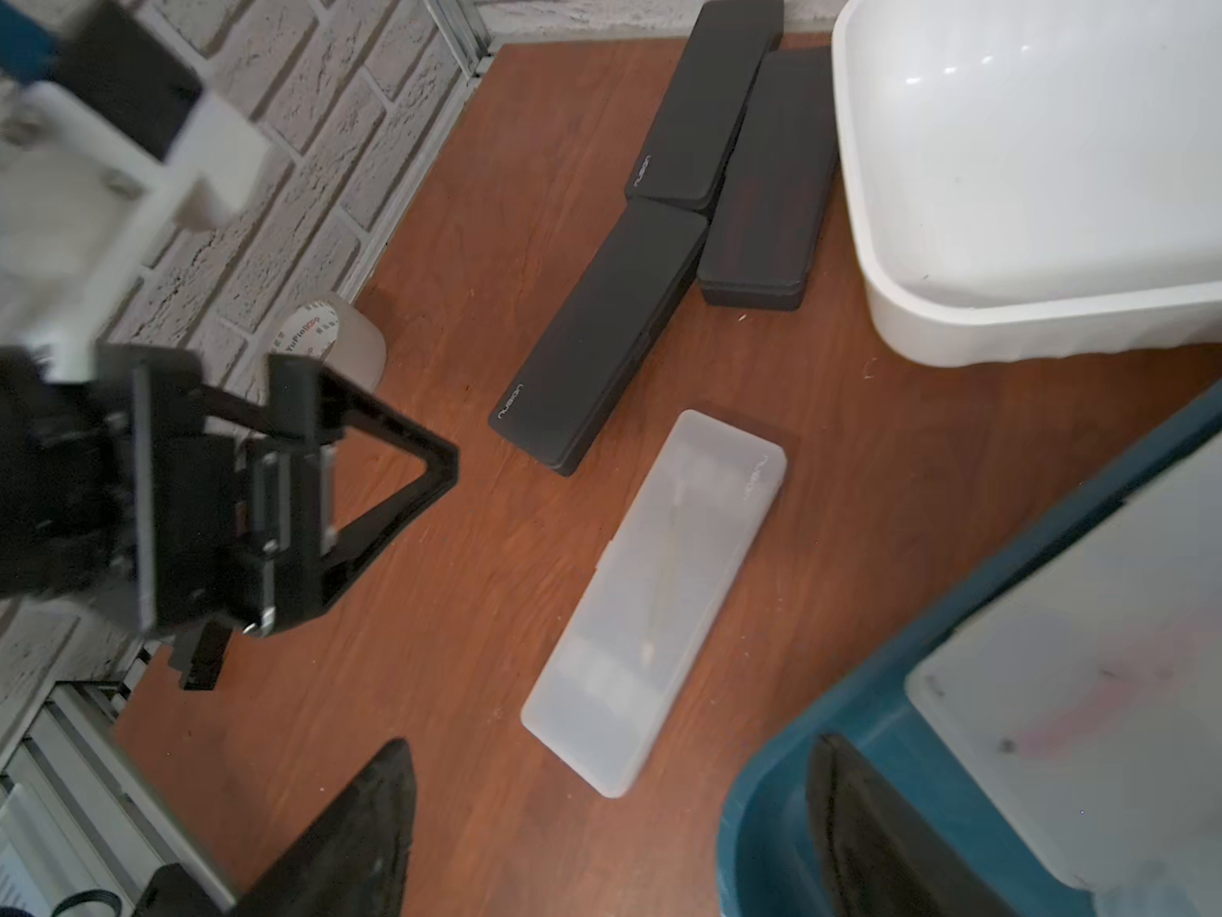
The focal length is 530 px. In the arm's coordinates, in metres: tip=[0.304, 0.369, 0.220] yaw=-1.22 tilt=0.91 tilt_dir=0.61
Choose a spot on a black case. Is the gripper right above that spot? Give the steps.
Black case: pixel (571, 380)
Spot straight below the gripper: (745, 733)
Gap right in the image ≈ -0.096 m
Gap up in the image ≈ 0.202 m
Image right, in the arm's axes = (cos(yaw), sin(yaw)) = (cos(-1.22), sin(-1.22)) = (0.344, -0.939)
Image up, in the arm's axes = (-sin(yaw), cos(yaw)) = (0.939, 0.344)
Move = gap right × image right + gap up × image up = -0.096 × (0.344, -0.939) + 0.202 × (0.939, 0.344) = (0.157, 0.160) m
Goal = tip + move = (0.304, 0.369) + (0.157, 0.160) = (0.461, 0.529) m
Length of the move = √(0.157² + 0.160²) = 0.224 m
Lined up (within 0.02 m)? 0.224 ≥ 0.02, so no
